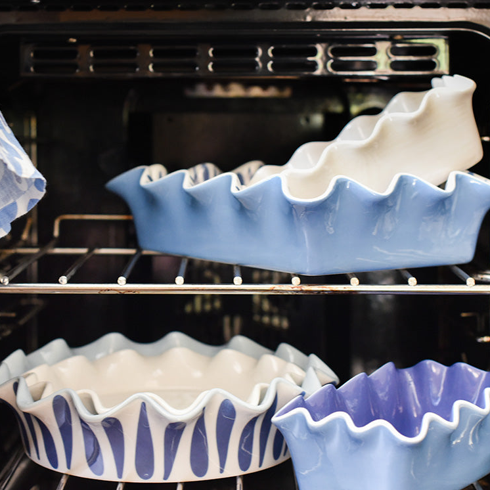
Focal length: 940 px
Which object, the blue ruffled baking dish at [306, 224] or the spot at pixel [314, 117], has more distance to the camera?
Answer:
the spot at pixel [314, 117]
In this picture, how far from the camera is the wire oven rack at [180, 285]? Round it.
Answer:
71 centimeters
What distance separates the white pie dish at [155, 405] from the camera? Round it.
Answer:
69 centimeters
